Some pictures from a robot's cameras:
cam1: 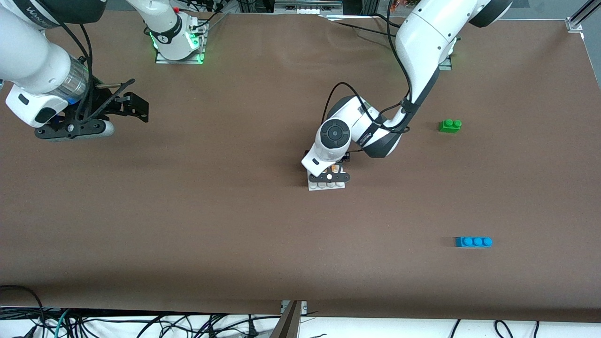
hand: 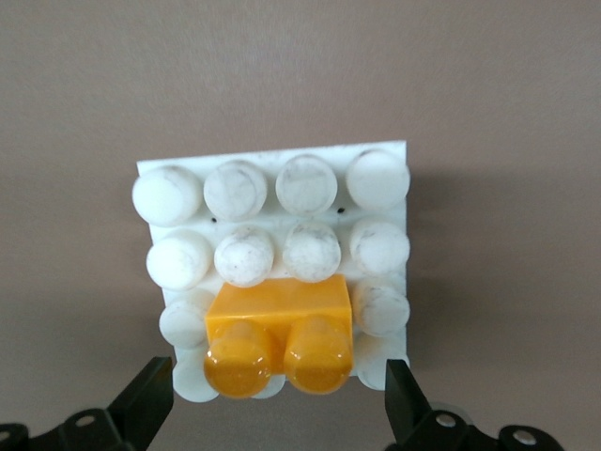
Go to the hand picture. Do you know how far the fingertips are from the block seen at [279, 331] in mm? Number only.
21
